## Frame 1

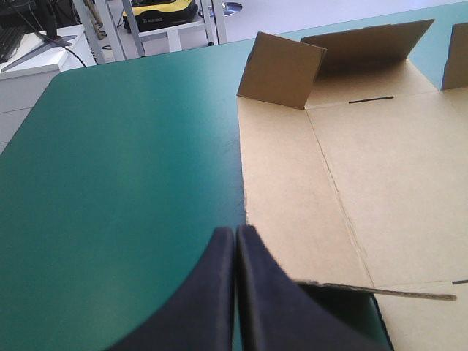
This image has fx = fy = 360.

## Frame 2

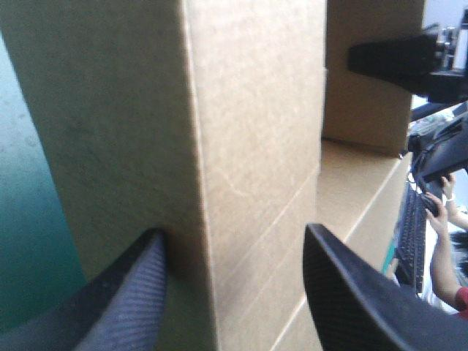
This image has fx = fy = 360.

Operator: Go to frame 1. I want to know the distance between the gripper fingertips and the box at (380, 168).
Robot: Roughly 307 millimetres
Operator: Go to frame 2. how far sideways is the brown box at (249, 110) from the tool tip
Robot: 4 millimetres to the right
